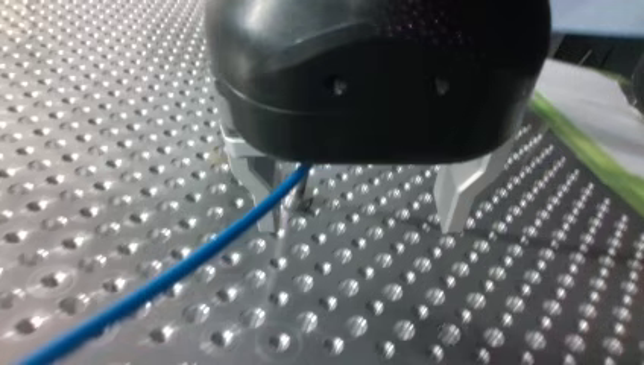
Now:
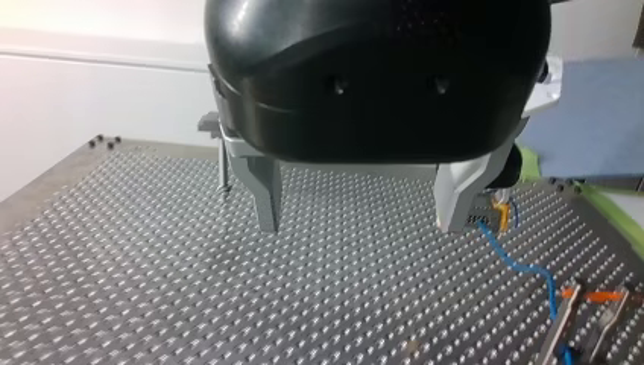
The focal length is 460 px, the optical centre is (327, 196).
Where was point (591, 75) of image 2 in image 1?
out of view
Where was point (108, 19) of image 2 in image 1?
out of view
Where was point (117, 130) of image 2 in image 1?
out of view
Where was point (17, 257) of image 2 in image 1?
out of view
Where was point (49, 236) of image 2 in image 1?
out of view
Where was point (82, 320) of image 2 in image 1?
out of view
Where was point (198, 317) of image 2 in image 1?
out of view
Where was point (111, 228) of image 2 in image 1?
out of view
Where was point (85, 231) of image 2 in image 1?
out of view
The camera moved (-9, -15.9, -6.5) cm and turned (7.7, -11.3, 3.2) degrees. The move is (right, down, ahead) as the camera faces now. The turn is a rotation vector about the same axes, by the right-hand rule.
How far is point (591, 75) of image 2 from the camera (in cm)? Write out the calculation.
In image 1: out of view, so can't triangulate
Estimated depth ≈ 96.2 cm
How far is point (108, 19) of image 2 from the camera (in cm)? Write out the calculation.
In image 1: out of view, so can't triangulate
Estimated depth ≈ 124.4 cm
